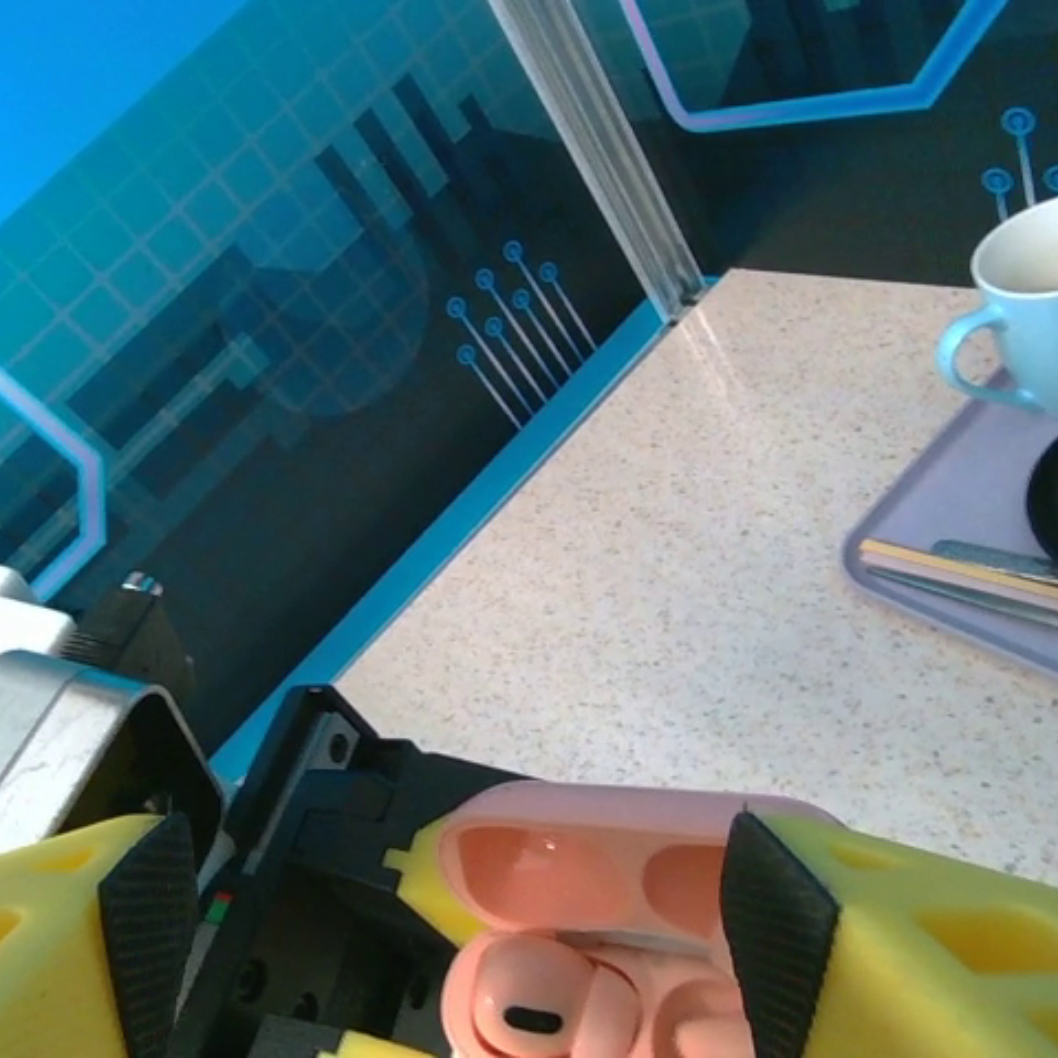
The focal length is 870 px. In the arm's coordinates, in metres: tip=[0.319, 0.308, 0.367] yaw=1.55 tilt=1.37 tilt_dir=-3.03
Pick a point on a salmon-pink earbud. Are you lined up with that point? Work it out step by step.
Salmon-pink earbud: pixel (545, 1001)
Going straight down, the gripper lands at: (636, 1007)
Gap right in the image ≈ -0.011 m
Gap up in the image ≈ 0.001 m
Image right, in the arm's axes = (cos(yaw), sin(yaw)) = (cos(1.55), sin(1.55)) = (0.021, 1.000)
Image up, in the arm's axes = (-sin(yaw), cos(yaw)) = (-1.000, 0.021)
Move = gap right × image right + gap up × image up = -0.011 × (0.021, 1.000) + 0.001 × (-1.000, 0.021) = (-0.001, -0.011) m
Goal = tip + move = (0.319, 0.308) + (-0.001, -0.011) = (0.318, 0.297) m
Length of the move = √((-0.001)² + (-0.011)²) = 0.011 m
Lined up (within 0.02 m)? 0.011 < 0.02, so yes
